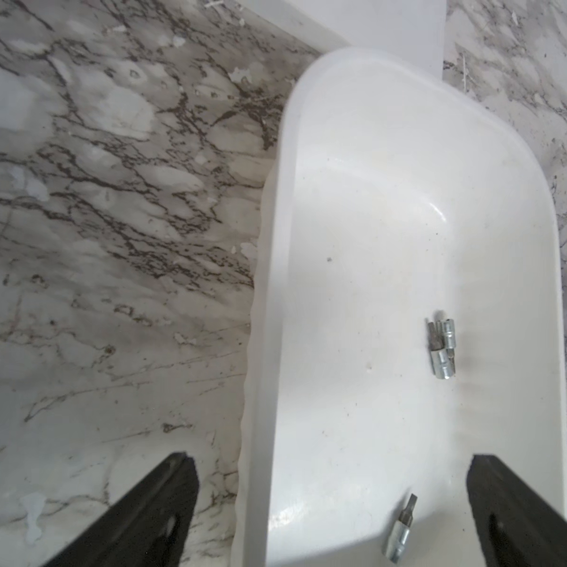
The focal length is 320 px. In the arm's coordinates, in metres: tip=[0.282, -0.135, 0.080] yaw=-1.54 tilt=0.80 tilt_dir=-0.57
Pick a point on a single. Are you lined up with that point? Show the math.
Single: pixel (402, 527)
Where the gripper would land if lowered vertically: (259, 421)
Gap right in the picture ≈ 0.090 m
Gap up in the picture ≈ -0.067 m
Picture right, in the arm's axes = (cos(yaw), sin(yaw)) = (cos(-1.54), sin(-1.54)) = (0.031, -1.000)
Picture up, in the arm's axes = (-sin(yaw), cos(yaw)) = (1.000, 0.031)
Move = gap right * picture right + gap up * picture up = 0.090 * (0.031, -1.000) + (-0.067) * (1.000, 0.031) = (-0.064, -0.092) m
Goal = tip + move = (0.282, -0.135) + (-0.064, -0.092) = (0.218, -0.227) m
Distance to move = sqrt((-0.064)^2 + (-0.092)^2) = 0.112 m
Lined up (within 0.02 m)? 0.112 >= 0.02, so no
